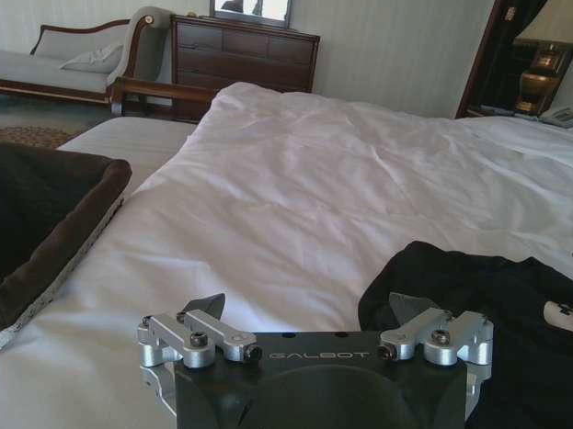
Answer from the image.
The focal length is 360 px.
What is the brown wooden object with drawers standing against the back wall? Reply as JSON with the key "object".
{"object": "dresser"}
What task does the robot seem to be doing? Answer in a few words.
Tidying clothing on a bed
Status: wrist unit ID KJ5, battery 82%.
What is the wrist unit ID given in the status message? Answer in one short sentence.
The wrist unit ID is KJ5.
Quick one: depth of the spot at pixel (x=28, y=208) in m?
0.52
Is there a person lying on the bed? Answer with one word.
No
Pick the nearer of the shirt at (x=489, y=304) and the spot at pixel (x=408, y=38).
shirt at (x=489, y=304)
